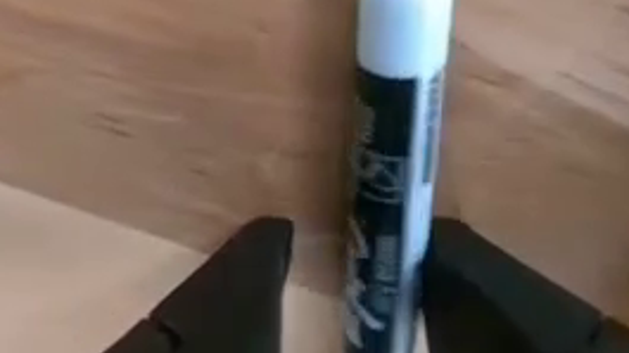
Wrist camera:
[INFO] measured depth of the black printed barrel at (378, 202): 9.2cm.
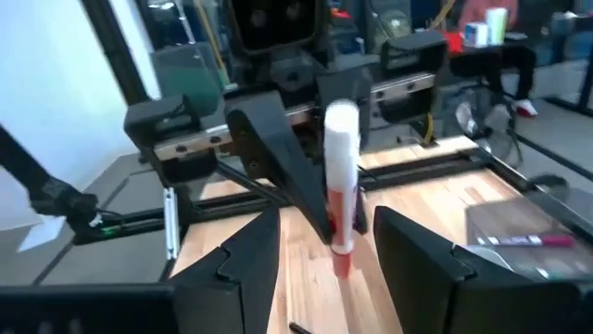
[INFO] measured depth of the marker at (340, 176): 9.3cm.
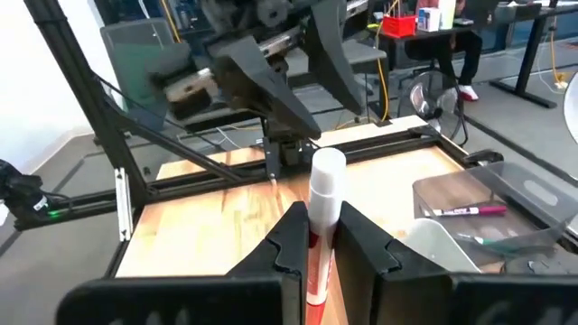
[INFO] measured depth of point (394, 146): 73.2cm.
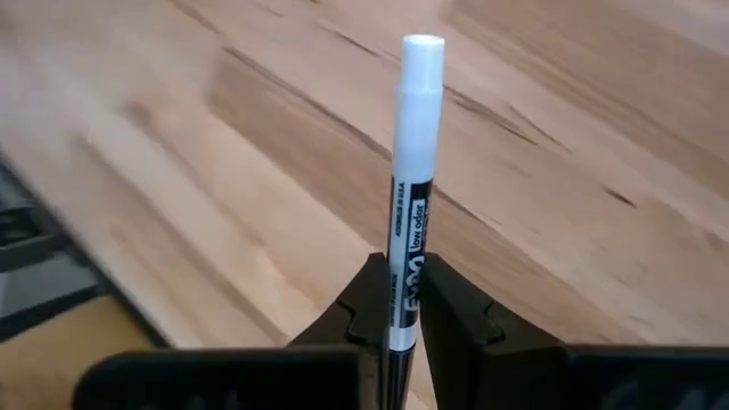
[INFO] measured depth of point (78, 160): 28.5cm.
